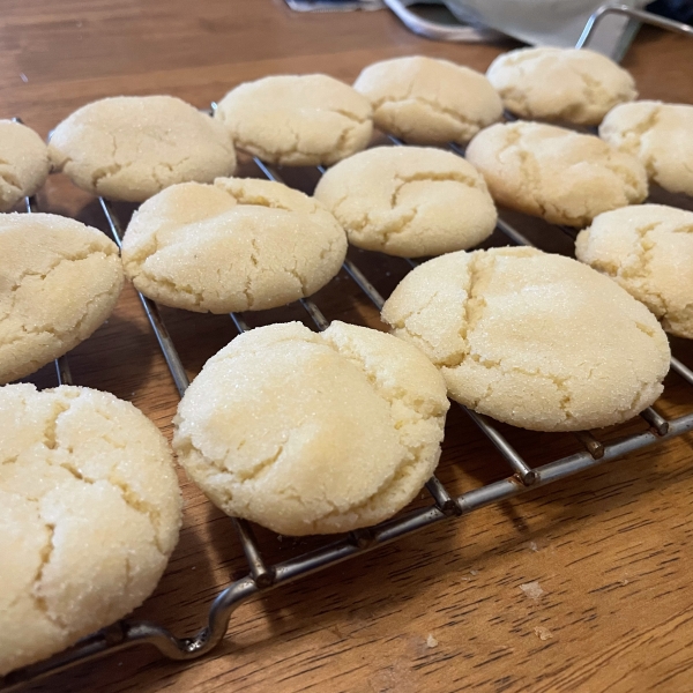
What's the camera's distance to the spot at <686, 471>? Answer in centimeters. Number only.
Answer: 23
Okay, the spot at <222, 393> versus the spot at <306, 224>: which one's closer to the camera?
Answer: spot at <222, 393>
Camera distance of the round cookie located at <533, 337>? Answer in centimeters. Number only.
Answer: 22
